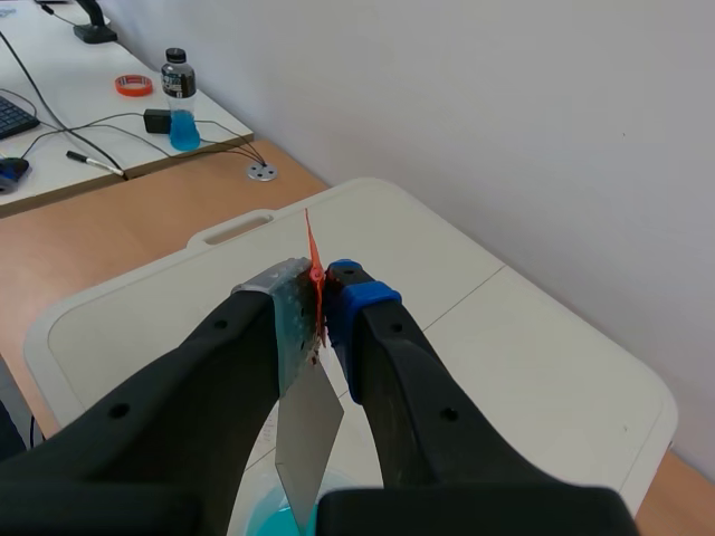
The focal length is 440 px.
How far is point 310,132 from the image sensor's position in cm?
101.7

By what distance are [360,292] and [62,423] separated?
40.2 centimetres

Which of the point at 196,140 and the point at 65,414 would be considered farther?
the point at 196,140

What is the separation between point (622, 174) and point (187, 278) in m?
0.584

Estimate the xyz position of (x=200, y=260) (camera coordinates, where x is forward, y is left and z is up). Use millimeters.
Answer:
(534, 199, 6)

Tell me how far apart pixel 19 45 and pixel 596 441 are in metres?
1.668

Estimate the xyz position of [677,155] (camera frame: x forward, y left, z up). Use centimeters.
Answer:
(53.9, -39.2, 13.8)

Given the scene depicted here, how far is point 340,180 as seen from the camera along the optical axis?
101.7 cm

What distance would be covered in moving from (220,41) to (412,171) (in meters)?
0.657

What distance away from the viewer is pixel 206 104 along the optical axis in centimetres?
119.8

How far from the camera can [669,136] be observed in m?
0.536

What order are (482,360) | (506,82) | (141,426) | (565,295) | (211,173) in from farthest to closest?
(211,173), (565,295), (506,82), (482,360), (141,426)

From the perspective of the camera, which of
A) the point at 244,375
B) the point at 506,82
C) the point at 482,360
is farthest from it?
the point at 506,82

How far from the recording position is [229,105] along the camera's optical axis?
3.975ft

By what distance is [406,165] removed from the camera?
0.857 m

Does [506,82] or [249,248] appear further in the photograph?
[506,82]

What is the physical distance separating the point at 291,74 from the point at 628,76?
2.257 feet

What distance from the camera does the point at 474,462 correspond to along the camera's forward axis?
2.25 inches

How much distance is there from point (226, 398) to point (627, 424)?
53.1cm

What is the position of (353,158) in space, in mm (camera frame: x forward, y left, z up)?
(953, 22, 235)

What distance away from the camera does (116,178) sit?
0.939m

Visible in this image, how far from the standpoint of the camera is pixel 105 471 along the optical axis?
54mm

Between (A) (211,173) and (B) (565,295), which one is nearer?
(B) (565,295)
